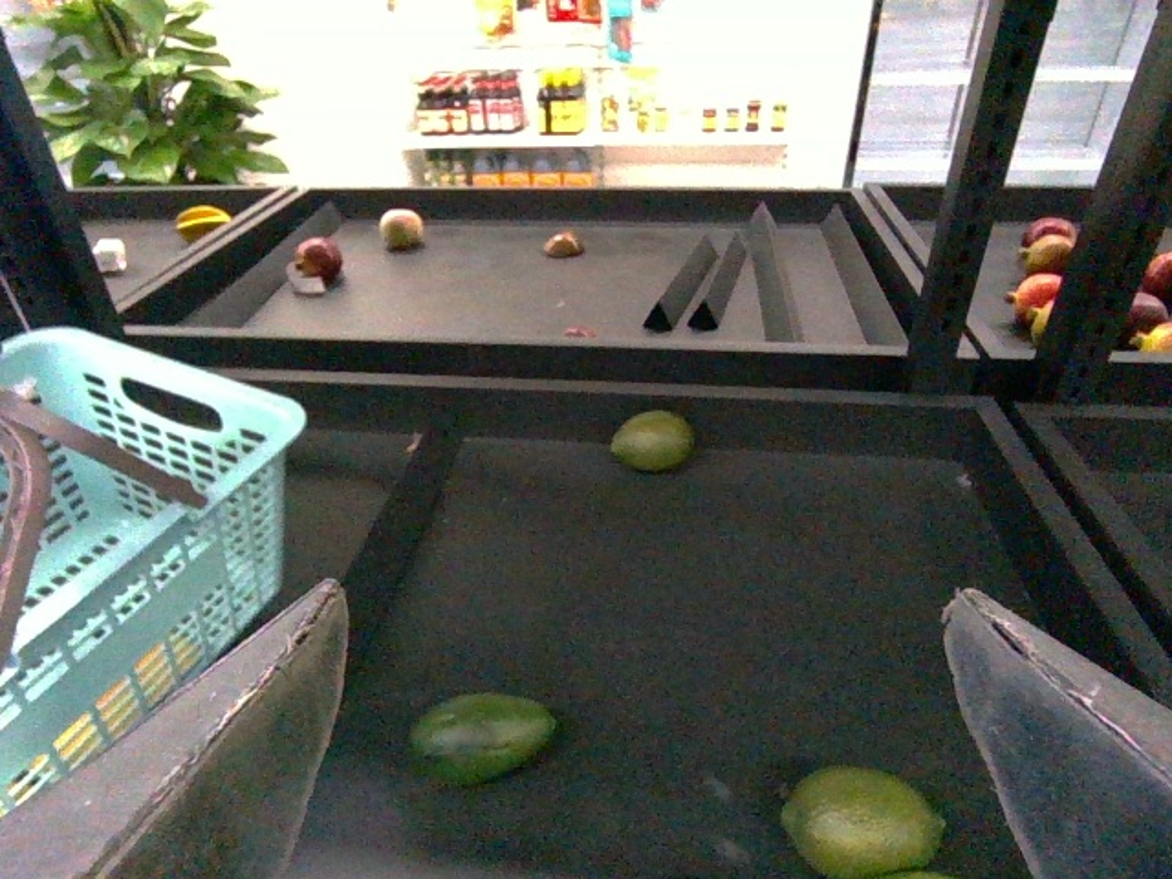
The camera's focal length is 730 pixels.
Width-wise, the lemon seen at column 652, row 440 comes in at 90 mm.
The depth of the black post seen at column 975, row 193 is 712 mm.
